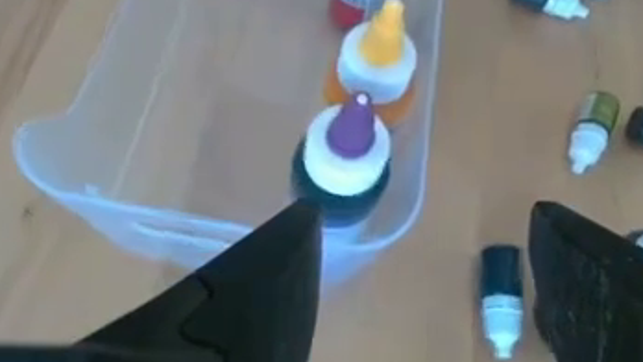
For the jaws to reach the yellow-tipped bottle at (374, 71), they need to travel 0.01 metres to the left, 0.00 metres up and 0.11 metres forward.
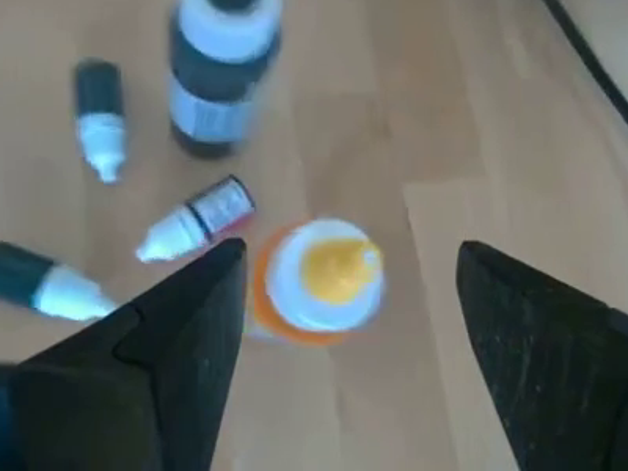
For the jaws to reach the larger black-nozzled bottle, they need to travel 0.03 metres to the left, 0.05 metres up and 0.05 metres forward.
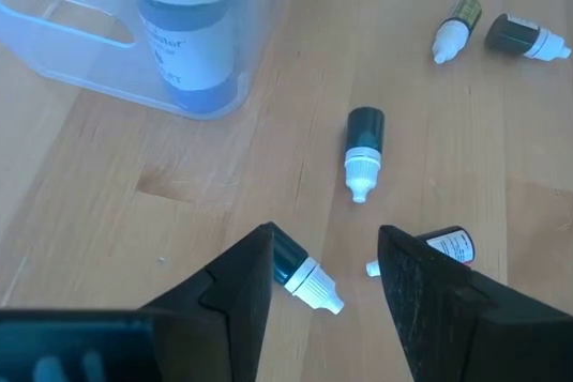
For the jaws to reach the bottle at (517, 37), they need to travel 0.13 metres to the right, 0.07 metres up and 0.14 metres forward.
